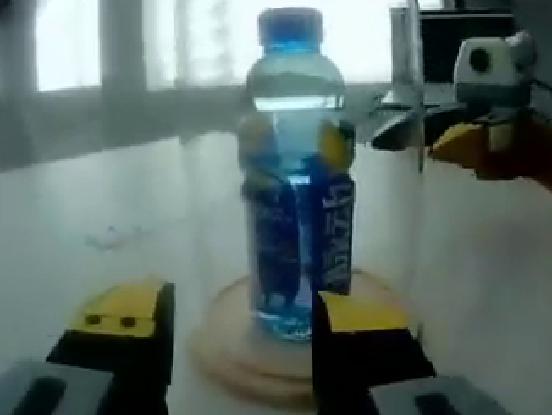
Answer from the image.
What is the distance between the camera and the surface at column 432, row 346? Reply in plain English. Looks like 23.6 cm.
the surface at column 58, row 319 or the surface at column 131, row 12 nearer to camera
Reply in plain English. The surface at column 58, row 319 is nearer the lens.
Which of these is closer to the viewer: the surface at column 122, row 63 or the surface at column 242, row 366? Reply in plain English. The surface at column 242, row 366 is nearer the lens.
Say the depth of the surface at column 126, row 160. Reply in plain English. Roughly 92.2 cm from the viewpoint.
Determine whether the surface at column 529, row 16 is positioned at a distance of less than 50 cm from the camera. No
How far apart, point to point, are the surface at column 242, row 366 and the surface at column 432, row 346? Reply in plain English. Estimated: 13.7 cm.
